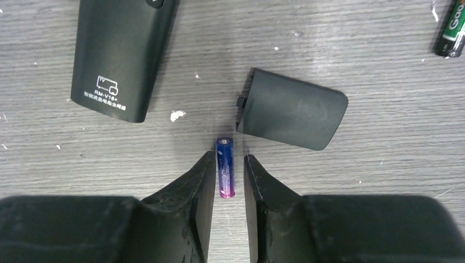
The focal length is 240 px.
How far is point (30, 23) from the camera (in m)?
0.118
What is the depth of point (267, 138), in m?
0.143
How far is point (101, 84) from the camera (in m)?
0.118
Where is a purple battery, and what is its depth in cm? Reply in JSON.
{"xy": [225, 175], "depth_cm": 15.4}
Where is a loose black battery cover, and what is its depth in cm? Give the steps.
Position in the image: (290, 109)
Edges: (238, 97), (338, 125)
Apparent size = sqrt((338 - 238)**2 + (125 - 97)**2) = 104 px
True size ~ 6.0 cm
Distance = focal length * true size / apparent size = 240 * 6.0 / 104 = 13.8 cm
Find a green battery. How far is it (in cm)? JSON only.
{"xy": [452, 33], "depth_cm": 11.3}
